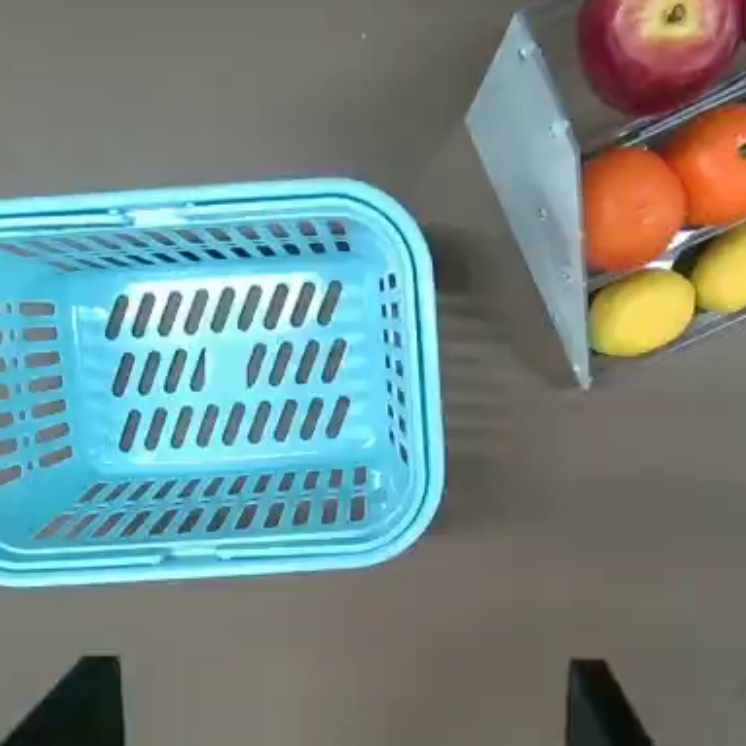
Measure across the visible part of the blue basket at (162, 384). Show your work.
Real span ≈ 22.9 cm
Edge pixels: (154, 192), (177, 576)
Span in the image = √((177 - 154)² + (576 - 192)²) = 385 px
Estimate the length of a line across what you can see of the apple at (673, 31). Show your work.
Real span ≈ 7.7 cm
Edge pixels: (577, 31), (743, 31)
Span in the image = 743 - 577 = 166 px
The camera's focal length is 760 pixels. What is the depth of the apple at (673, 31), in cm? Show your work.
Distance from the camera = focal length × real span / span in the image = 760 × 7.7 / 166 = 35.3 cm
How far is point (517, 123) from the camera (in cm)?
46.3
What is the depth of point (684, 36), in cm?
35.1
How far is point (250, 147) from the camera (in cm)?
59.9
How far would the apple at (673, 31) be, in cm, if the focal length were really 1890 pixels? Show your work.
Distance from the camera = focal length × real span / span in the image = 1890 × 7.7 / 166 = 87.7 cm
